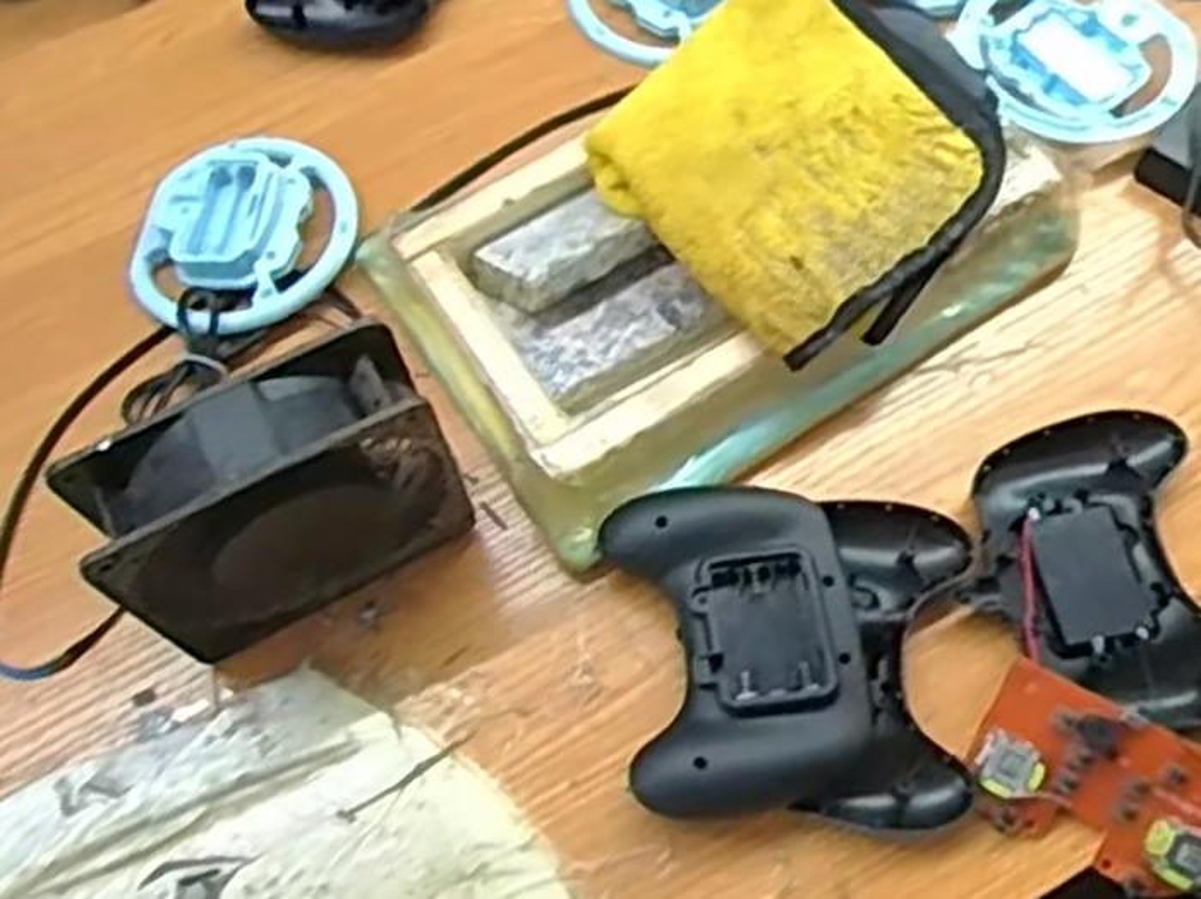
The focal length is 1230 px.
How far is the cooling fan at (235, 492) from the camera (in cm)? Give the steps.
Opposite edges: (88, 583), (434, 411)
True size: about 13.8 cm
Size in pixels = sqrt((434 - 88)^2 + (583 - 411)^2) = 386 px
Distance = focal length * true size / size in pixels = 1230 * 13.8 / 386 = 44.0 cm
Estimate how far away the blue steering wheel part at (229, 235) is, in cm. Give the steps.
Opposite edges: (136, 237), (357, 235)
True size: about 9.9 cm
Size in pixels = sqrt((357 - 136)^2 + (237 - 235)^2) = 221 px
Distance = focal length * true size / size in pixels = 1230 * 9.9 / 221 = 55.1 cm
